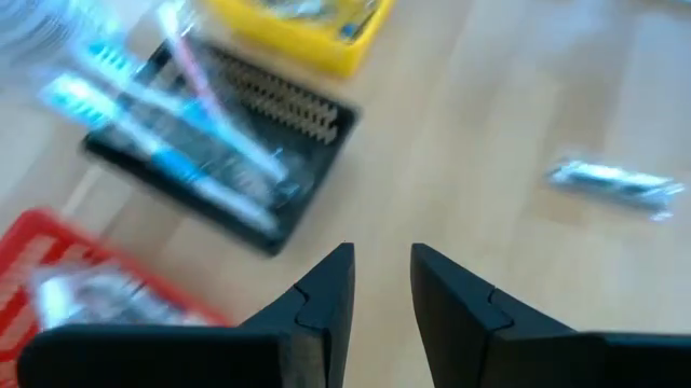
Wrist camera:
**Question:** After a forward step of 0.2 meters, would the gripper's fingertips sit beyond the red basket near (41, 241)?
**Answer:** yes

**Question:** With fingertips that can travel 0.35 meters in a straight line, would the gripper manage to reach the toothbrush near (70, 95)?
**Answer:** yes

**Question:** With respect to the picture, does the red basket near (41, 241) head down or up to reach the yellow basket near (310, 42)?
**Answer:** up

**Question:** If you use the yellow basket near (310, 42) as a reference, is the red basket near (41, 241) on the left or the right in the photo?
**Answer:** left

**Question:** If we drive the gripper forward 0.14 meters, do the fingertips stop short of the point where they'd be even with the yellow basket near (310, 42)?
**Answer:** yes

